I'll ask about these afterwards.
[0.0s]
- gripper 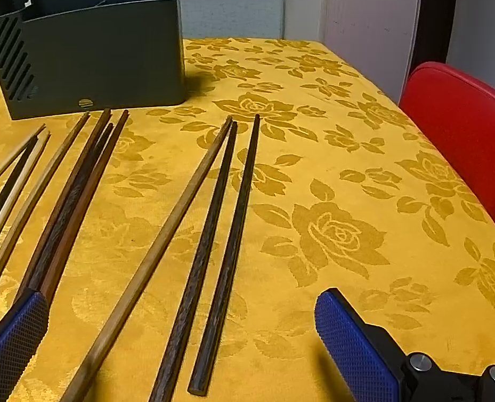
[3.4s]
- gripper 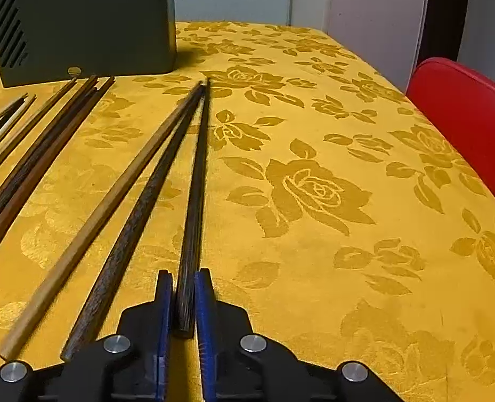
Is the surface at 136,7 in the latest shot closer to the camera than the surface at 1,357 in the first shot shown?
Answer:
No.
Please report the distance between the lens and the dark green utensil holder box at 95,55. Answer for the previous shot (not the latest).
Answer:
28 cm.
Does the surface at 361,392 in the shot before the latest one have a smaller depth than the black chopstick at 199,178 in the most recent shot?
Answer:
Yes.
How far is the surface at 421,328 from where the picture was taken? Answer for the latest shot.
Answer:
13 cm.
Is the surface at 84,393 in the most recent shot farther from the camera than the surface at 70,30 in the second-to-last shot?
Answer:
No.
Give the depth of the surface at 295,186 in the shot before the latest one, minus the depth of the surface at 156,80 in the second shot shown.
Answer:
-6 cm.
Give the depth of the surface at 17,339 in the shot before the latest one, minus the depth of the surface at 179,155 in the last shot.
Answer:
-13 cm.
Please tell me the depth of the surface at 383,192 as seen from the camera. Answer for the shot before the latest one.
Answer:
24 cm.
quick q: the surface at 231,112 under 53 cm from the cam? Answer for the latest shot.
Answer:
Yes.
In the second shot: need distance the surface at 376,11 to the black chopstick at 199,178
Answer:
86 cm.
